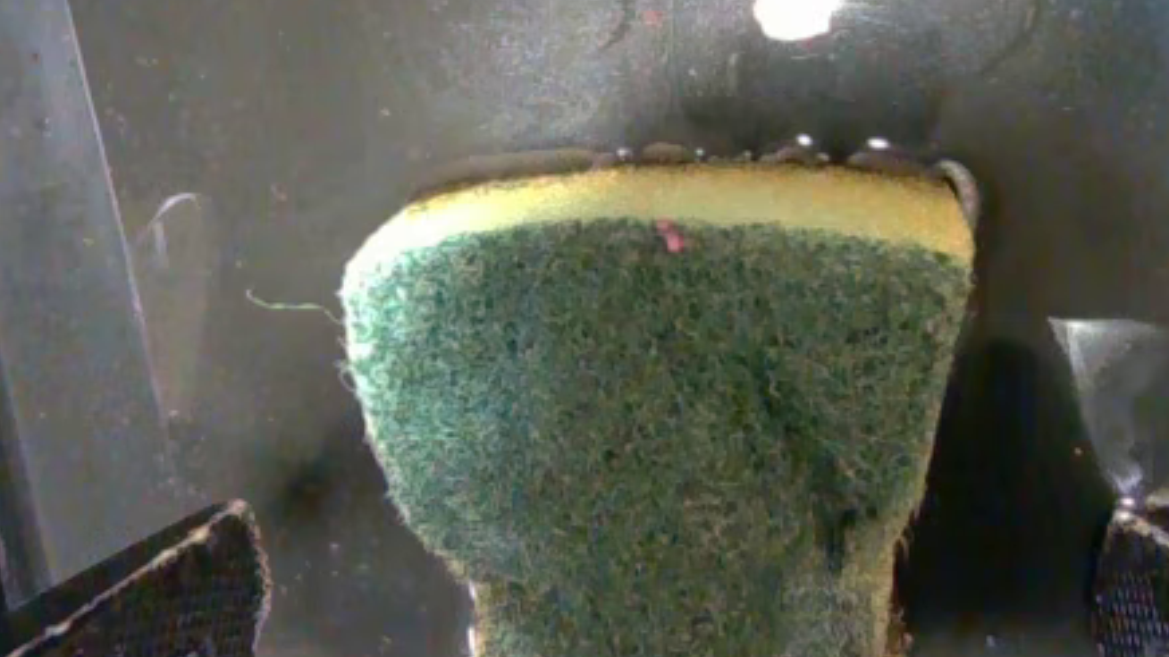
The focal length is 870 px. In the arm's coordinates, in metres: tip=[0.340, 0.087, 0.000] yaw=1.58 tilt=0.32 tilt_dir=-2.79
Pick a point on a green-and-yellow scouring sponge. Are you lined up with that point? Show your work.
Green-and-yellow scouring sponge: at (660, 454)
Where the gripper would land: (674, 552)
Offset right in the image: about 0.001 m
Offset up in the image: about 0.017 m
Image right, in the arm's axes = (cos(yaw), sin(yaw)) = (cos(1.58), sin(1.58)) = (-0.009, 1.000)
Image up, in the arm's axes = (-sin(yaw), cos(yaw)) = (-1.000, -0.009)
Move = offset right * image right + offset up * image up = 0.001 * (-0.009, 1.000) + 0.017 * (-1.000, -0.009) = (-0.017, 0.001) m
New position = tip + move = (0.340, 0.087) + (-0.017, 0.001) = (0.323, 0.088) m
Length of the move = sqrt((-0.017)^2 + 0.001^2) = 0.017 m
Lined up (within 0.02 m)? 0.017 < 0.02, so yes
